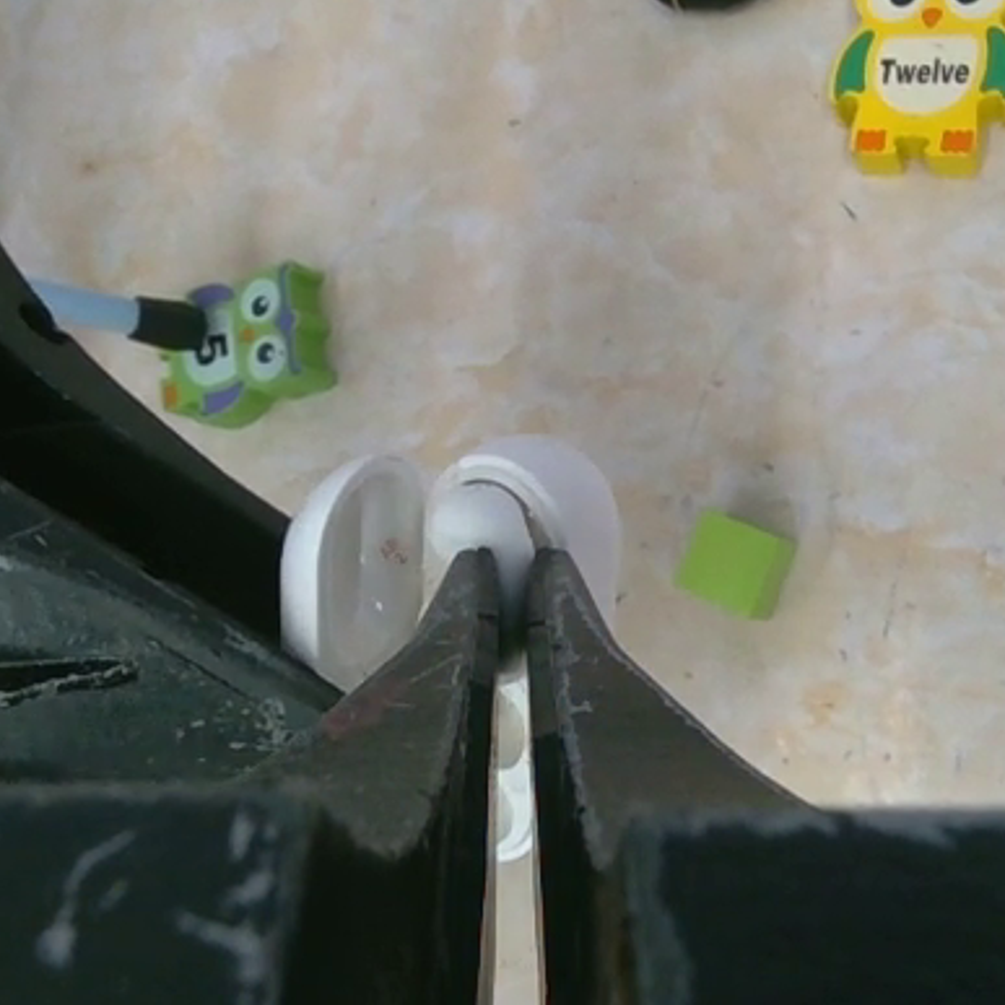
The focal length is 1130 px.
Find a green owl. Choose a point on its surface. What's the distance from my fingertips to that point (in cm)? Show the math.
Where the fingertips would meet: at (521, 575), depth ≈ 14.9 cm
Green owl: at (255, 367), depth ≈ 41.9 cm
Forward = object depth − fingertip depth = 41.9 − 14.9 = 27.0 cm
Right of the fingertips ≈ -10.6 cm
Down from the fingertips ≈ -4.0 cm
Total distance = √(forward² + right² + down²) = √(27.0² + (-10.6)² + (-4.0)²) = 29.3 cm
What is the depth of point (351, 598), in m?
0.154
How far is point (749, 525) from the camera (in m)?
0.325
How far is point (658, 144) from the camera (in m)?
0.387
